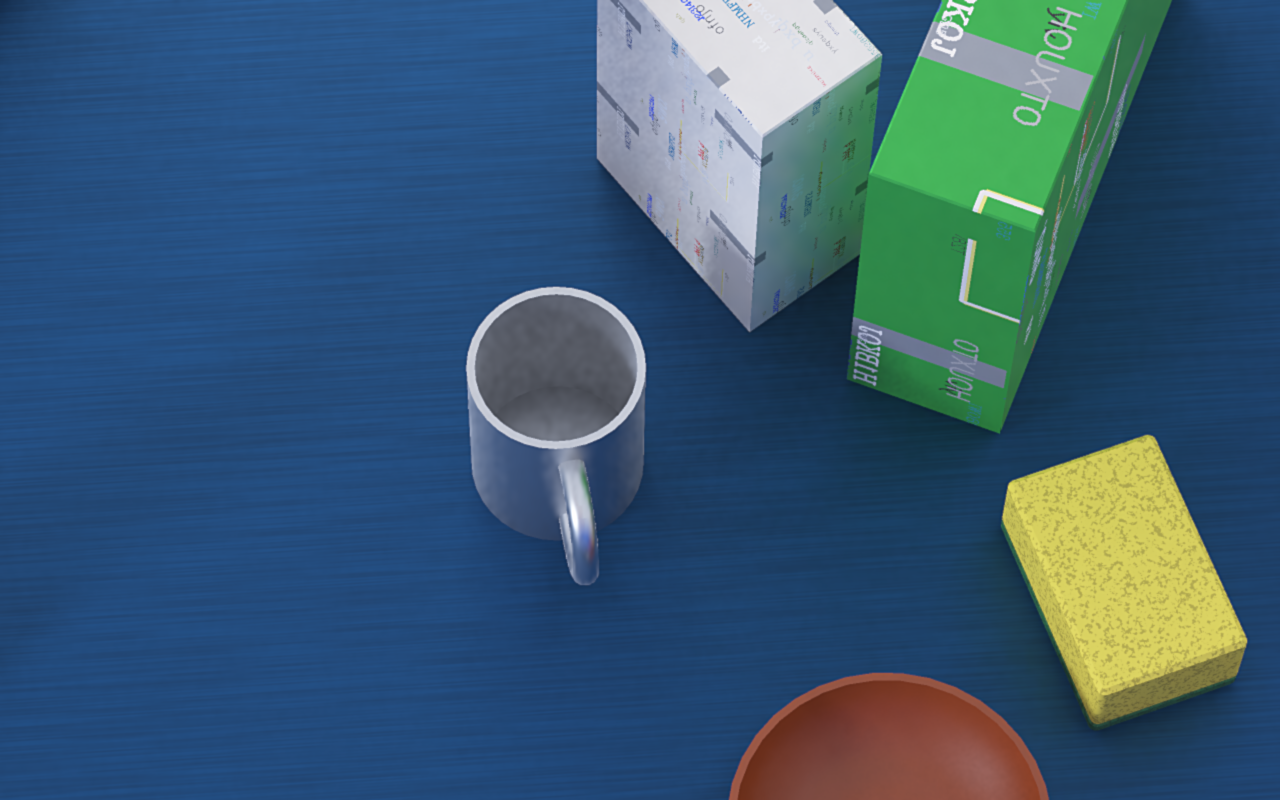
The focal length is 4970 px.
the sponge at pixel (1122,582) to the box at pixel (741,136) dist: 0.2 metres
the sponge at pixel (1122,582) camera depth: 1.9 metres
the box at pixel (741,136) depth estimate: 1.8 metres
the mug at pixel (557,418) camera distance: 1.9 metres
pixel (826,774) depth (from camera): 1.9 metres
